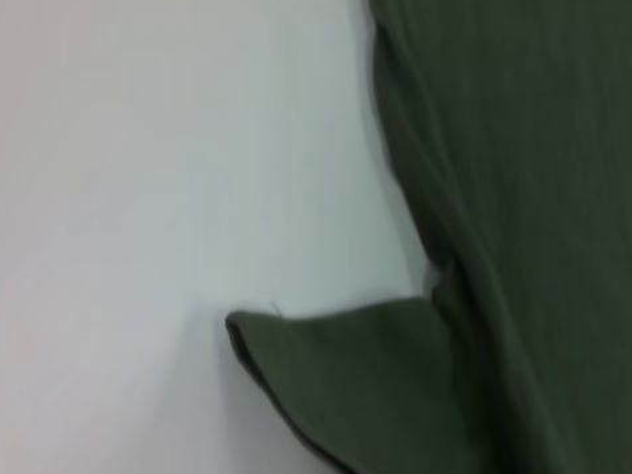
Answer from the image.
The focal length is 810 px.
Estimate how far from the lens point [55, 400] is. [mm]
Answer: 224
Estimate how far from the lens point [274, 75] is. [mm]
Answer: 317
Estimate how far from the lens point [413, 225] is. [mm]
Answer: 313
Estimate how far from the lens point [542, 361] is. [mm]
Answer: 301
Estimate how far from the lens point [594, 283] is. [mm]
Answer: 339
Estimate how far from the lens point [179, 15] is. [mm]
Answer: 310
